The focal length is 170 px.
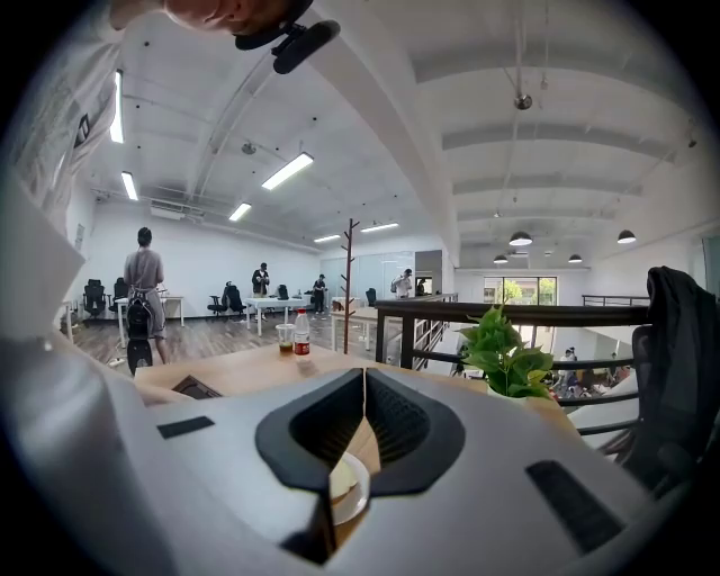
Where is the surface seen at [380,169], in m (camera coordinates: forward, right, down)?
(3.370, 0.372, -2.615)

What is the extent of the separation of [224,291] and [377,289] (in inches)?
203.27

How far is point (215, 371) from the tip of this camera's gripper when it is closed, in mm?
680

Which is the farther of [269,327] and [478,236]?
[478,236]

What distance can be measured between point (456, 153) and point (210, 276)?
7299 millimetres

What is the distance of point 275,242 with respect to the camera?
610.1 cm

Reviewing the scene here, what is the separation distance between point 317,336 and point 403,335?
324.1 centimetres

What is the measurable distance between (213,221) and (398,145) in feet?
19.917

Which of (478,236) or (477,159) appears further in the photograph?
(478,236)

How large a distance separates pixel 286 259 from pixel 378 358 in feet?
21.601

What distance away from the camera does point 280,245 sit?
6268 millimetres

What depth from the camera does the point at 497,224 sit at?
4704 millimetres

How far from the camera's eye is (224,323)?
393.1 cm

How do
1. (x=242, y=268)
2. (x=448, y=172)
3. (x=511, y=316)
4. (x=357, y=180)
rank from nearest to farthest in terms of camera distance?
(x=511, y=316) < (x=448, y=172) < (x=357, y=180) < (x=242, y=268)

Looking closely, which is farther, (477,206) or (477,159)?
(477,206)

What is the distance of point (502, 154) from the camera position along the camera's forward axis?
7.494 ft

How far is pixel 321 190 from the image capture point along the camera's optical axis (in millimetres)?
4249

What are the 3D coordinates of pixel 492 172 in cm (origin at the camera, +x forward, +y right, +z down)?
(288.9, 290.0, -256.9)

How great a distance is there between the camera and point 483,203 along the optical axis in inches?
155.77

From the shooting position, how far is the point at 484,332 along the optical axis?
0.344 m

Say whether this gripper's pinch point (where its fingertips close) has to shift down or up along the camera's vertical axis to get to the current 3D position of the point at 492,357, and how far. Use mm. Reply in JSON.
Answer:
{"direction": "down", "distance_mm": 111}

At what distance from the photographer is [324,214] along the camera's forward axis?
5.722m

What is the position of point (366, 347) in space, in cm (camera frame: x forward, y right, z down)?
(310.8, 3.8, 116.0)

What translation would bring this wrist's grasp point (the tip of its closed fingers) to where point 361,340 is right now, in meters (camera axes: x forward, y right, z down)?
(3.487, -0.047, 1.133)

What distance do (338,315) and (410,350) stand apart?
1395 mm

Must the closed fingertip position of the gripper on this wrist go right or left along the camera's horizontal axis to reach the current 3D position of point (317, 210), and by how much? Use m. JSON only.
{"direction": "left", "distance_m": 1.585}

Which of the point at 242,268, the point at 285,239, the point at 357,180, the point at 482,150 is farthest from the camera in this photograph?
the point at 285,239
